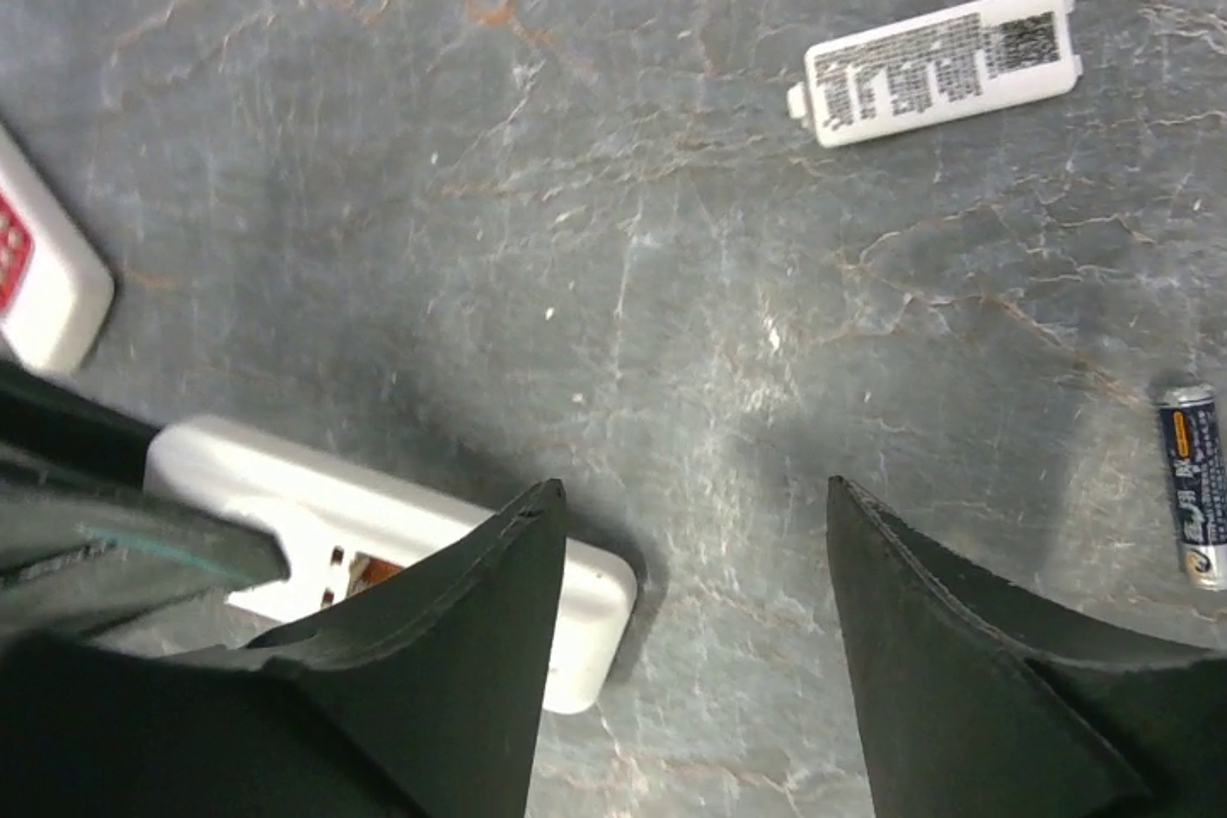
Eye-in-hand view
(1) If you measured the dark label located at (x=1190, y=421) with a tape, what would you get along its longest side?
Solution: 2.9cm
